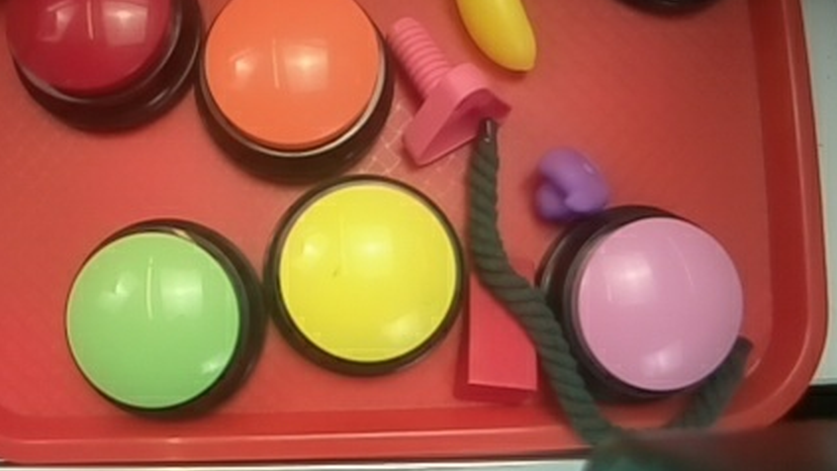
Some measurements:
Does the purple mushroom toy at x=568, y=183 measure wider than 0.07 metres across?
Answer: nope
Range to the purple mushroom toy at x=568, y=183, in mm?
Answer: roughly 268 millimetres
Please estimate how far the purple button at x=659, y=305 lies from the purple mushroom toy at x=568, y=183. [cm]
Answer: roughly 6.2 centimetres
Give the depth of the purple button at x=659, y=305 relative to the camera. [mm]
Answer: roughly 261 millimetres
